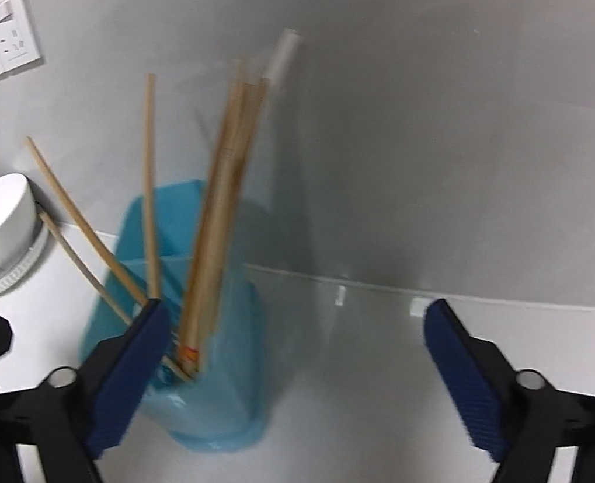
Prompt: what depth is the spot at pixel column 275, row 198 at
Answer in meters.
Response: 0.289 m

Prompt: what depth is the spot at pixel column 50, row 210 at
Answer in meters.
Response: 0.445 m

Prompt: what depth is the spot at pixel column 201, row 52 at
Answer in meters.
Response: 0.211 m

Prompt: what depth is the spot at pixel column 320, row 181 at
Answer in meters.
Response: 0.262 m

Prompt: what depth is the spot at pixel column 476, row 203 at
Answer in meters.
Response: 0.234 m

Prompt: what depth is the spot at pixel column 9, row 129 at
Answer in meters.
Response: 0.343 m

